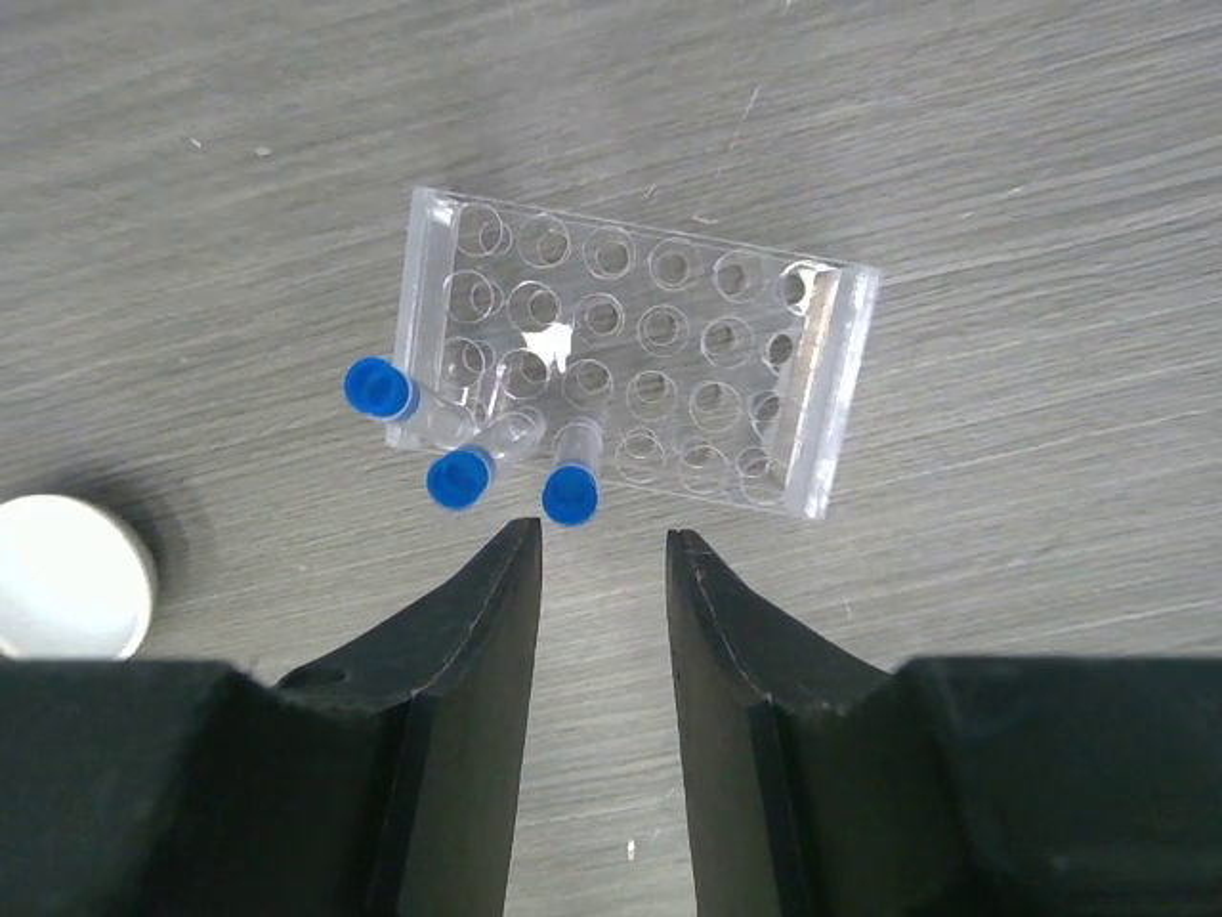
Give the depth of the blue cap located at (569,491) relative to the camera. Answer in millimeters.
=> Somewhere near 169 millimeters.
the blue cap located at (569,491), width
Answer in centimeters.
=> Somewhere near 1.2 centimeters.
